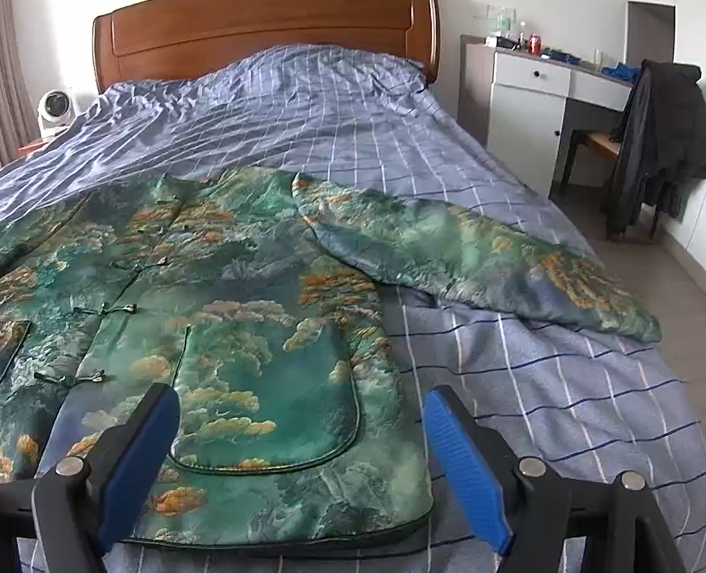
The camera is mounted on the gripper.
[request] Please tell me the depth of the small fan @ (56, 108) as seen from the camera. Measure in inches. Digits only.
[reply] 62.7
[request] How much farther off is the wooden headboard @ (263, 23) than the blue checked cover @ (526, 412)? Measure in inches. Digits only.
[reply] 48.2
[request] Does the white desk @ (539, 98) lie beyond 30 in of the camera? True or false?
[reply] True
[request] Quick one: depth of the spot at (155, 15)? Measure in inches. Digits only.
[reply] 56.1
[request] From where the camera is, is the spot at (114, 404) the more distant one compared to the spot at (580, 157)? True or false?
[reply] False
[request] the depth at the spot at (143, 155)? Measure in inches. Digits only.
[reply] 33.1
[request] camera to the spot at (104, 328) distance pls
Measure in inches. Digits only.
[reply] 12.2
